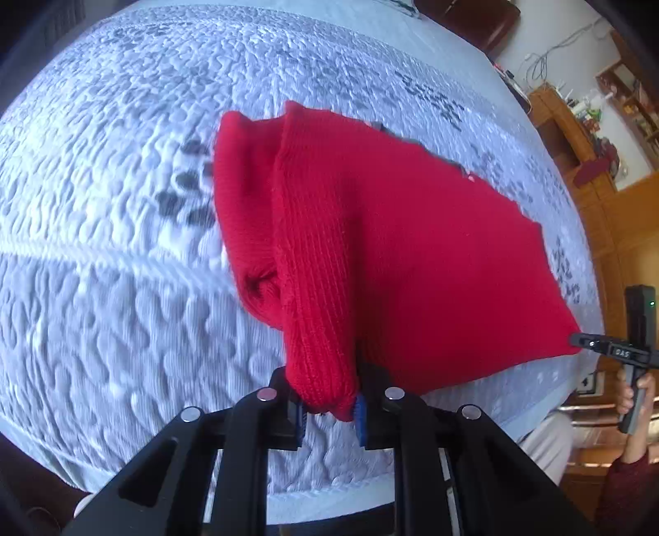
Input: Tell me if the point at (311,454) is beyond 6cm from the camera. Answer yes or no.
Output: Yes
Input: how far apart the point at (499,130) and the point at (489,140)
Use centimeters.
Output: 12.9cm
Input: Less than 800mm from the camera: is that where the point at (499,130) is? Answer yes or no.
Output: Yes
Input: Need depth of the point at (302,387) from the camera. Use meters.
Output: 0.086m
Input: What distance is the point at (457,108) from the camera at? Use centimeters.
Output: 39.3cm
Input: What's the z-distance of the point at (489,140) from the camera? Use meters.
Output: 0.392m
